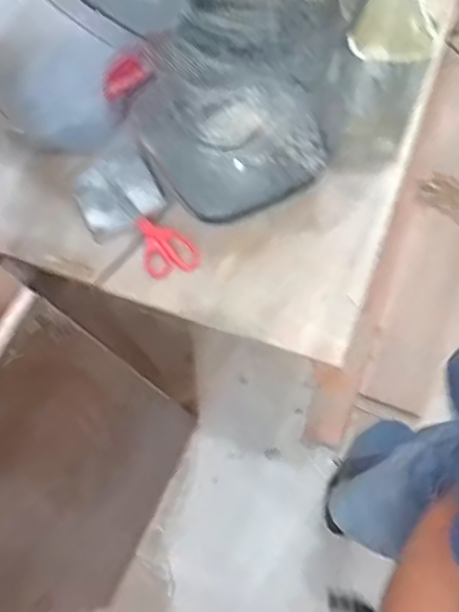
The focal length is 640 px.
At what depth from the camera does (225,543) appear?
1373 millimetres

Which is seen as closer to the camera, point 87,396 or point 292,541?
point 87,396

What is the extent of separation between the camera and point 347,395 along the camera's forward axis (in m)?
1.412

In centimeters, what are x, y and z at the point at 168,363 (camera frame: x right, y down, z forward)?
(-14.3, 13.5, 152.3)

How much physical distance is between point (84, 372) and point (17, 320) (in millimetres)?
201

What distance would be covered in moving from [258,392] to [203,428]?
14.8 centimetres

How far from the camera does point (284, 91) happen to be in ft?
3.154

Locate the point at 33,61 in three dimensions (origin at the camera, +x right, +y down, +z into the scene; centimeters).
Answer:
(-27.1, -33.9, 89.8)

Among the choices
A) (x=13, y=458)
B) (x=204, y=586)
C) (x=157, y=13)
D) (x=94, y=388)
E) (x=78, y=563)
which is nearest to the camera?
(x=157, y=13)

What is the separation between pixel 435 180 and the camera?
4.968ft

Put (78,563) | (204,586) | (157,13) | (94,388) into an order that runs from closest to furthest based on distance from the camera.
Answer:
(157,13), (94,388), (78,563), (204,586)

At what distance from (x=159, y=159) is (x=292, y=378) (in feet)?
2.195

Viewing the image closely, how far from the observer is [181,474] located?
4.662 feet

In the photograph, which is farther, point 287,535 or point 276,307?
point 287,535

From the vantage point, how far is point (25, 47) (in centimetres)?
88.7

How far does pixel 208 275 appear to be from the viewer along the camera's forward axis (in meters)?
0.932

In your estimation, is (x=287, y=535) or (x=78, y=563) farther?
(x=287, y=535)

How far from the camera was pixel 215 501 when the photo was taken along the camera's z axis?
140.1 centimetres

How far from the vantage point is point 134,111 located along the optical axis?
3.213ft

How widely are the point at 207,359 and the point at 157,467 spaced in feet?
1.097

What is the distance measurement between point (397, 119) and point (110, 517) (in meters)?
0.813

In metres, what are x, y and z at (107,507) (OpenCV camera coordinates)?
(-0.211, 0.348, 1.127)

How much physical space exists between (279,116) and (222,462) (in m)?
0.793
